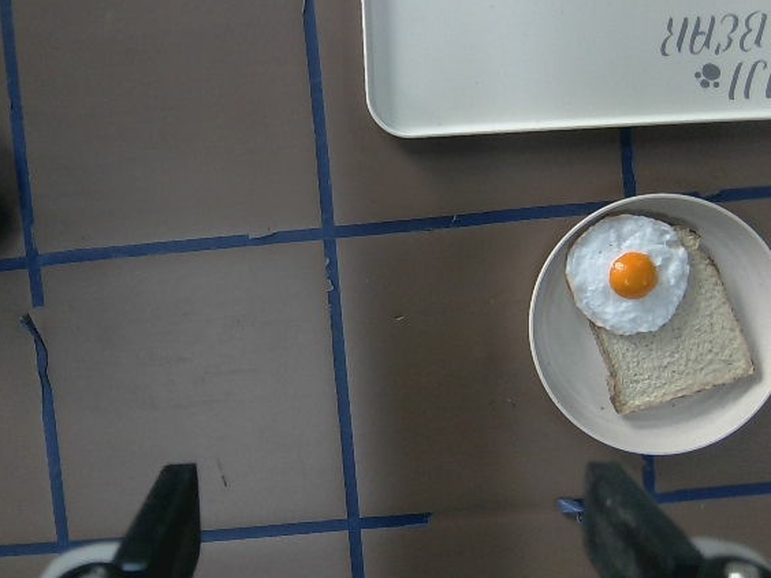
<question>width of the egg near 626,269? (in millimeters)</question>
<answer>91 millimeters</answer>
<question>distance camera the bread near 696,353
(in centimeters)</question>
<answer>48.4 centimeters</answer>
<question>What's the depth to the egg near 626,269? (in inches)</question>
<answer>18.4 inches</answer>
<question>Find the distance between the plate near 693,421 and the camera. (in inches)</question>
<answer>19.3 inches</answer>
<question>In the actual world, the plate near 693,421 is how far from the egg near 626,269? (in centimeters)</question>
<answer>13.7 centimeters</answer>
